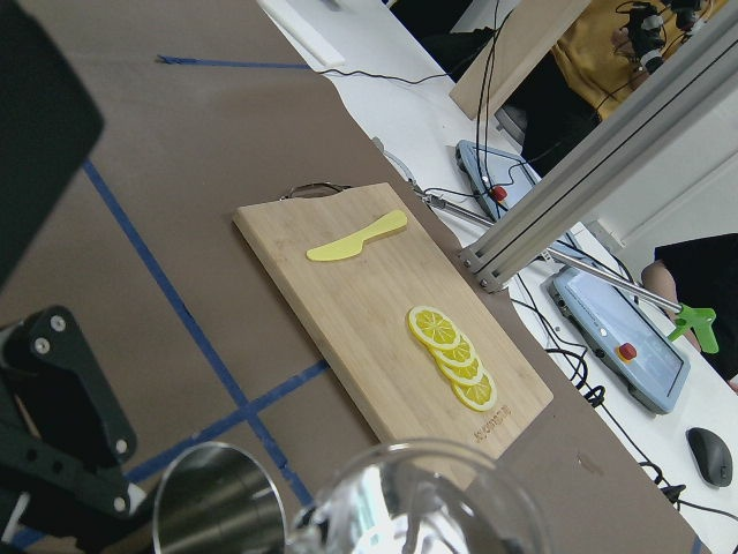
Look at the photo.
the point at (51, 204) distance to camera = 10 centimetres.
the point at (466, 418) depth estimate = 51 centimetres.
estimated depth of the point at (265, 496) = 18 centimetres.
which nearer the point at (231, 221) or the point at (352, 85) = The point at (231, 221).
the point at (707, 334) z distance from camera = 109 centimetres.
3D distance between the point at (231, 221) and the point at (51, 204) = 43 centimetres.
